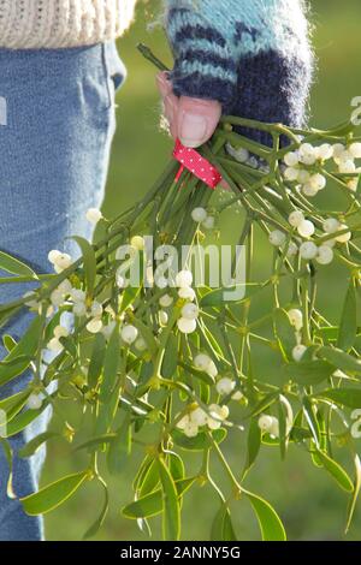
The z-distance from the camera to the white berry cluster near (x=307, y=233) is 106 centimetres.
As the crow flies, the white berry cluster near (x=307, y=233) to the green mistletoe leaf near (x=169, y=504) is 18 centimetres.
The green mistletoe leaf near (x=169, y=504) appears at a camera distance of 105 centimetres.
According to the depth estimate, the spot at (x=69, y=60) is 128 centimetres from the camera.
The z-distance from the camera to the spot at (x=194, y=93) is 118 centimetres.
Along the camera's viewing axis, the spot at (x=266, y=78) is 121 centimetres out.
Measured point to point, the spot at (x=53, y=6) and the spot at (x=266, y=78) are 16 centimetres apart.
